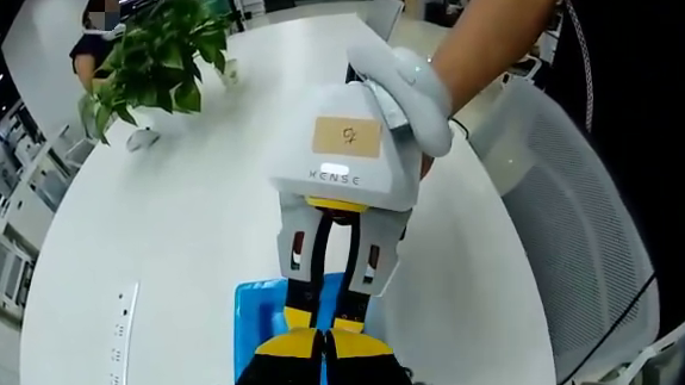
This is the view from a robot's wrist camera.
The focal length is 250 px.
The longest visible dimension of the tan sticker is 0.026 metres.
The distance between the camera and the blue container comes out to 0.264 metres.
